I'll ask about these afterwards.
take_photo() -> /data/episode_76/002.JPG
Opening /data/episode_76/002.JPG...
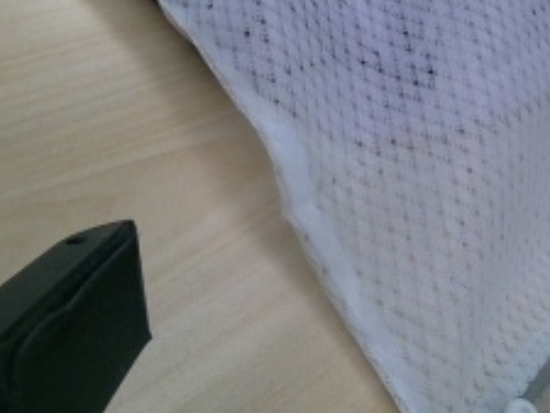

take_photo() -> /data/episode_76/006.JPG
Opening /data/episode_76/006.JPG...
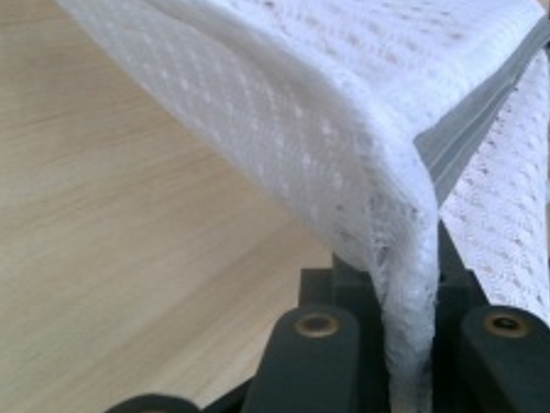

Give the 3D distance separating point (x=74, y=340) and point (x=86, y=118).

about 5.7 cm

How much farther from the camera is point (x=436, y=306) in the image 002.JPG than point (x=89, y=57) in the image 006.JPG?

3.4 cm

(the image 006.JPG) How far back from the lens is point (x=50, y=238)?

about 13.1 cm

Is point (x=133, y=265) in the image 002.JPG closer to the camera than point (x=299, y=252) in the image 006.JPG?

yes

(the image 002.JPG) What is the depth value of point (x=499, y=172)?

about 20.9 cm

